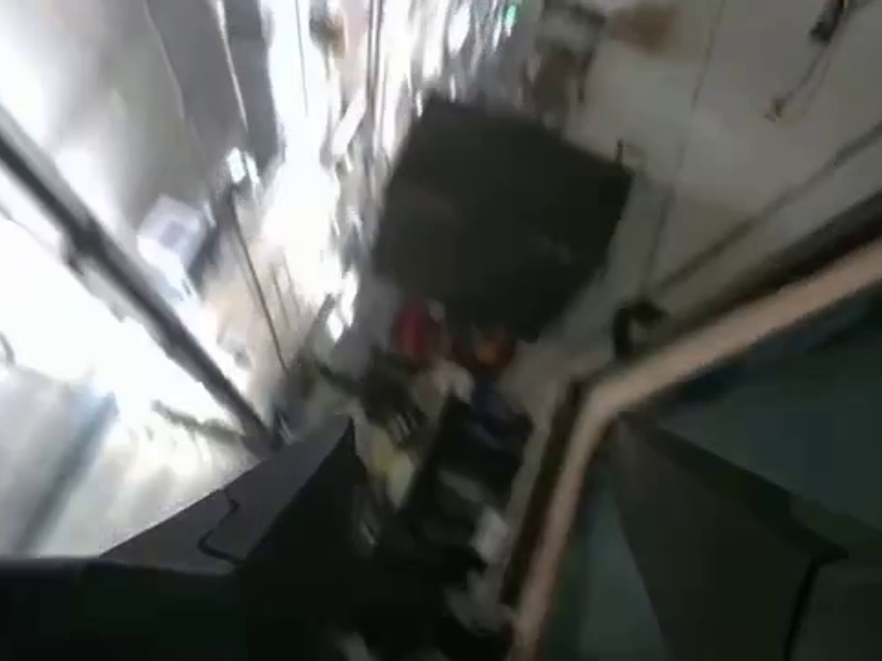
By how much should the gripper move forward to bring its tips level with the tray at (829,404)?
roughly 21.4 cm
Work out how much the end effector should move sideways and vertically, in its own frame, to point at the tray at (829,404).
right: 22.5 cm, down: 10.3 cm
